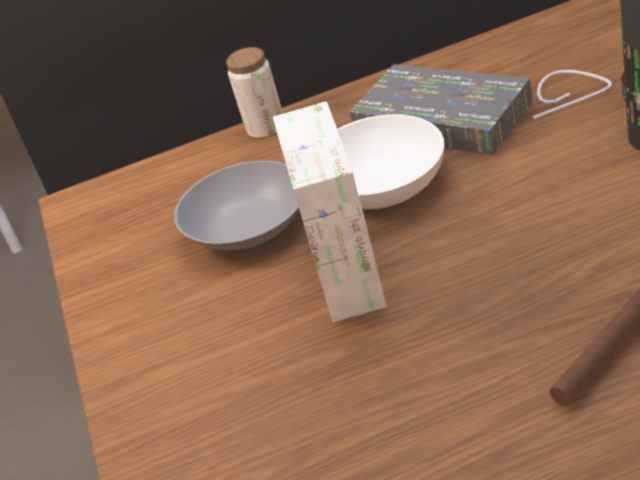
Report the depth value at the box at column 451, row 104.
1. 152 centimeters 2. 77 centimeters
1
Who is nearer to the camera, the spot at column 287, row 174 or the spot at column 13, row 336?
1. the spot at column 13, row 336 2. the spot at column 287, row 174
2
How much distance separates the camera from the bowl at column 391, row 157?
1. 105 centimeters 2. 73 centimeters 3. 151 centimeters
3
How do the spot at column 110, row 332 and the spot at column 174, row 136 compare, which is closer to the camera?
1. the spot at column 110, row 332 2. the spot at column 174, row 136
1
Is the spot at column 473, row 137 out past 300 centimeters from the camera?
1. Yes 2. No
2
